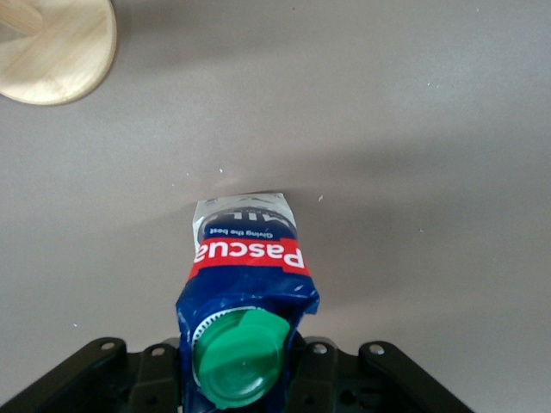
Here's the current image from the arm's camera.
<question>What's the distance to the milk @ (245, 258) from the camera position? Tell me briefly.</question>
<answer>Around 5.2 in.</answer>
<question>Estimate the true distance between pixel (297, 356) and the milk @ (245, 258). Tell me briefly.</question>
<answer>Straight line: 1.6 in.</answer>
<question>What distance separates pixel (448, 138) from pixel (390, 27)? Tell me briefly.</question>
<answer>~4.4 in</answer>
